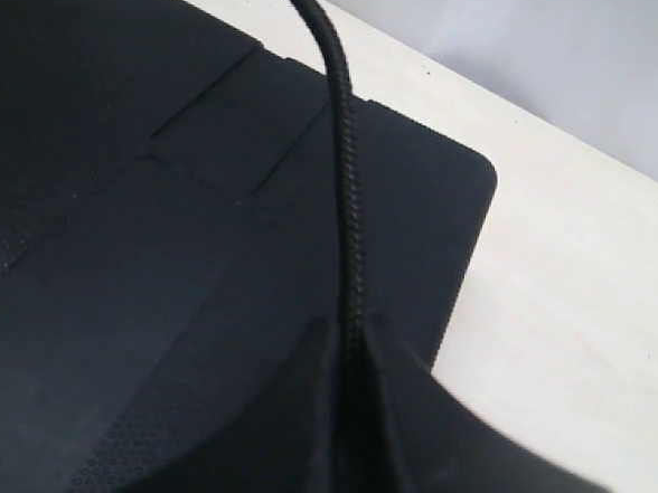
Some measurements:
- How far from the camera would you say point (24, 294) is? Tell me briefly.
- The camera is separated from point (24, 294) by 5.4 inches.
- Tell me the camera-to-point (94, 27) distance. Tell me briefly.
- The range from the camera to point (94, 27) is 7.9 inches.
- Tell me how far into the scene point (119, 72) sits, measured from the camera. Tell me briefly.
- In camera coordinates, point (119, 72) has a depth of 7.5 inches.
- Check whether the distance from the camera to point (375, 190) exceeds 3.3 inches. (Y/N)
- Y.
